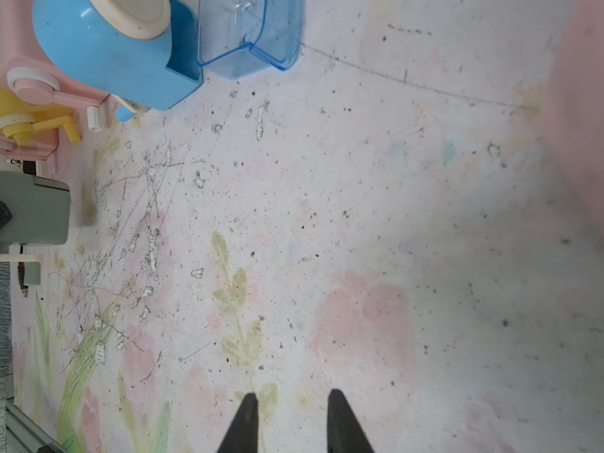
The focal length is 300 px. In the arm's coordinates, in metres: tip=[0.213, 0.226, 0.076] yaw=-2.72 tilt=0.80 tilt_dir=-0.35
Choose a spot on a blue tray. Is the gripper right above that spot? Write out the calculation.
Blue tray: pixel (251, 21)
Going straight down, the gripper lands at: (368, 356)
Gap right in the image ≈ -0.073 m
Gap up in the image ≈ 0.183 m
Image right, in the arm's axes = (cos(yaw), sin(yaw)) = (cos(-2.72), sin(-2.72)) = (-0.912, -0.409)
Image up, in the arm's axes = (-sin(yaw), cos(yaw)) = (0.409, -0.912)
Move = gap right × image right + gap up × image up = -0.073 × (-0.912, -0.409) + 0.183 × (0.409, -0.912) = (0.141, -0.137) m
Goal = tip + move = (0.213, 0.226) + (0.141, -0.137) = (0.354, 0.089) m
Distance to move = √(0.141² + (-0.137)²) = 0.197 m
Lined up (within 0.02 m)? 0.197 ≥ 0.02, so no
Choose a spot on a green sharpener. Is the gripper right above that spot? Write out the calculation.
Green sharpener: pixel (45, 215)
Going straight down, the gripper lands at: (368, 356)
Gap right in the image ≈ -0.288 m
Gap up in the image ≈ 0.077 m
Image right, in the arm's axes = (cos(yaw), sin(yaw)) = (cos(-2.72), sin(-2.72)) = (-0.912, -0.409)
Image up, in the arm's axes = (-sin(yaw), cos(yaw)) = (0.409, -0.912)
Move = gap right × image right + gap up × image up = -0.288 × (-0.912, -0.409) + 0.077 × (0.409, -0.912) = (0.294, 0.048) m
Goal = tip + move = (0.213, 0.226) + (0.294, 0.048) = (0.507, 0.274) m
Distance to move = √(0.294² + 0.048²) = 0.298 m
Lined up (within 0.02 m)? 0.298 ≥ 0.02, so no
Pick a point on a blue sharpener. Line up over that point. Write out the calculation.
Blue sharpener: pixel (104, 43)
Going straight down, the gripper lands at: (368, 356)
Gap right in the image ≈ -0.124 m
Gap up in the image ≈ 0.154 m
Image right, in the arm's axes = (cos(yaw), sin(yaw)) = (cos(-2.72), sin(-2.72)) = (-0.912, -0.409)
Image up, in the arm's axes = (-sin(yaw), cos(yaw)) = (0.409, -0.912)
Move = gap right × image right + gap up × image up = -0.124 × (-0.912, -0.409) + 0.154 × (0.409, -0.912) = (0.176, -0.090) m
Goal = tip + move = (0.213, 0.226) + (0.176, -0.090) = (0.389, 0.136) m
Distance to move = √(0.176² + (-0.090)²) = 0.198 m
Lined up to begin with (within 0.02 m)? 0.198 ≥ 0.02, so no
